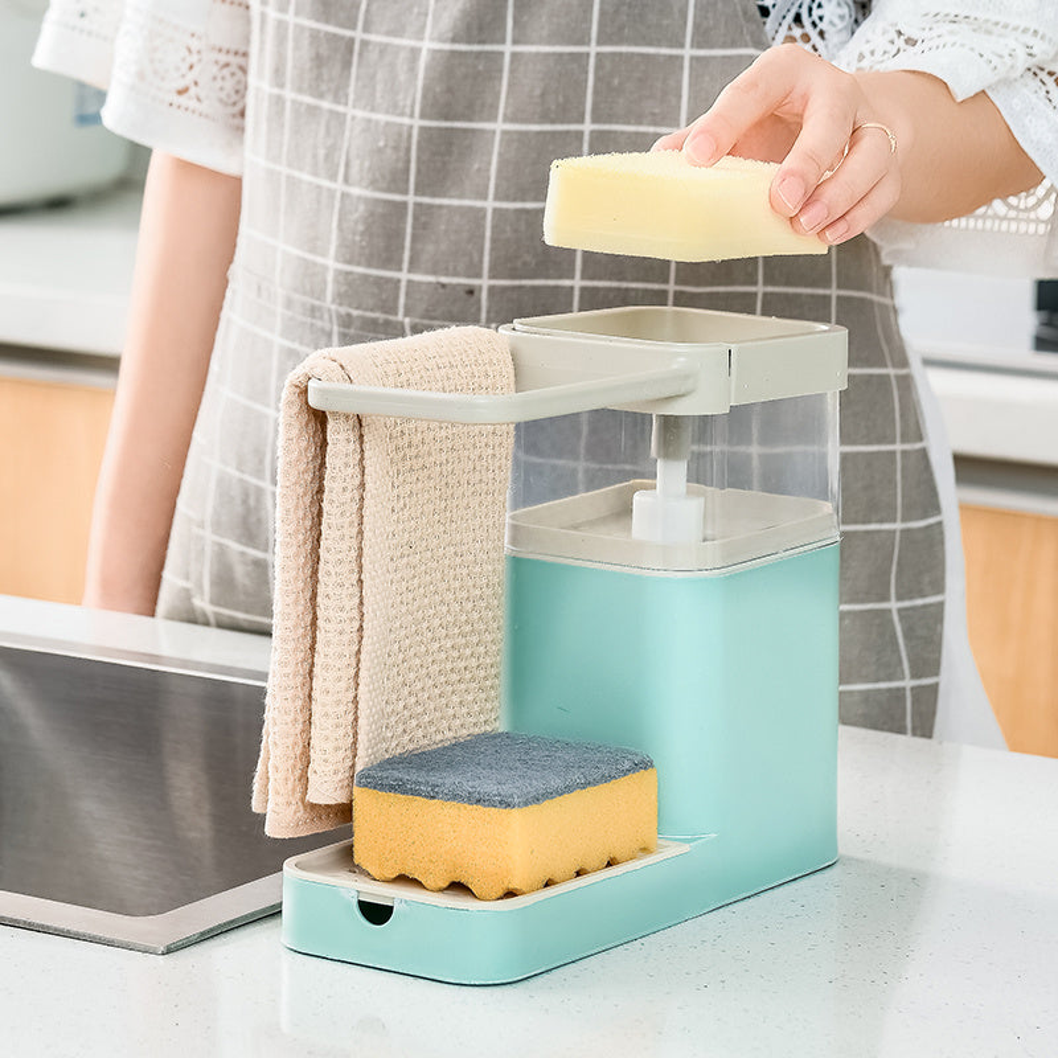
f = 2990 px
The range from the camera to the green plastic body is 1013 mm.
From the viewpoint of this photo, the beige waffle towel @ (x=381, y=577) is 984 mm away.
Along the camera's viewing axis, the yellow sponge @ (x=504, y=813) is 949 mm out.
